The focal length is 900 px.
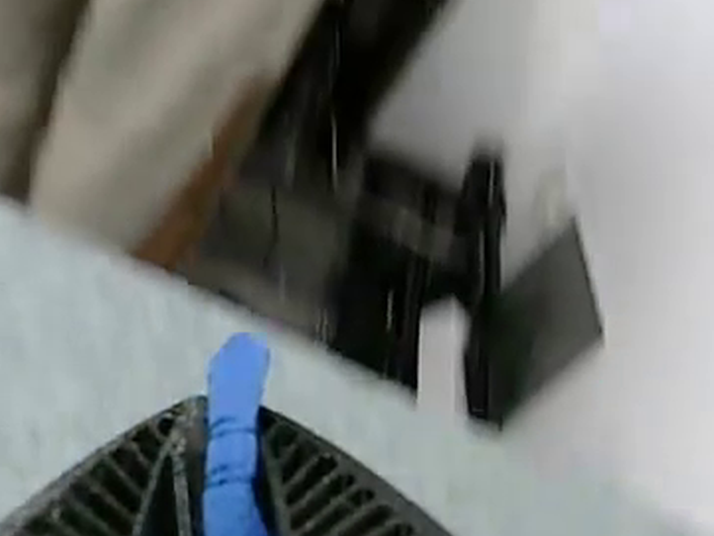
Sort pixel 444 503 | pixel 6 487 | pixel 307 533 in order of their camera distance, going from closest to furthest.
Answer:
pixel 307 533
pixel 6 487
pixel 444 503

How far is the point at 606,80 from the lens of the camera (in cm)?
130.5

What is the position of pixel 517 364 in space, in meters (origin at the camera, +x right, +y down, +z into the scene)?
(0.229, 0.140, 1.331)

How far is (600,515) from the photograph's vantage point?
601 mm

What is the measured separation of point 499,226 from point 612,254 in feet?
1.048

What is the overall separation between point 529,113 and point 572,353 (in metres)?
0.451

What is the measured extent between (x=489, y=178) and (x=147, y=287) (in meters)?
1.037

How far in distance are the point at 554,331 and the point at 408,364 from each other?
0.917ft

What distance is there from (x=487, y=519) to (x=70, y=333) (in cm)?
27.5

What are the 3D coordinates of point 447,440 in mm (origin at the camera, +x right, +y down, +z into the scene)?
(58, 111, 592)

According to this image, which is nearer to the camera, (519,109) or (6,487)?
(6,487)

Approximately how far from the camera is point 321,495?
0.105 m

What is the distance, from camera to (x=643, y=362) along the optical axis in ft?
3.570

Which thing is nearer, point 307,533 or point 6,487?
point 307,533

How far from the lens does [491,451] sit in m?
0.600

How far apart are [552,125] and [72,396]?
1.068 meters

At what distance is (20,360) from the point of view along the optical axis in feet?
1.612

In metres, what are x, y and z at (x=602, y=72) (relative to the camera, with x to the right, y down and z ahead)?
(0.342, -0.276, 1.320)

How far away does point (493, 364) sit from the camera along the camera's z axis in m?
1.394

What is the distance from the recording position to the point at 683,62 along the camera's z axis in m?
1.160

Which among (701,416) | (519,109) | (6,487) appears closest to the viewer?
(6,487)

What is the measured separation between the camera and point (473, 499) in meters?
0.565

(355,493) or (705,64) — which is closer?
(355,493)
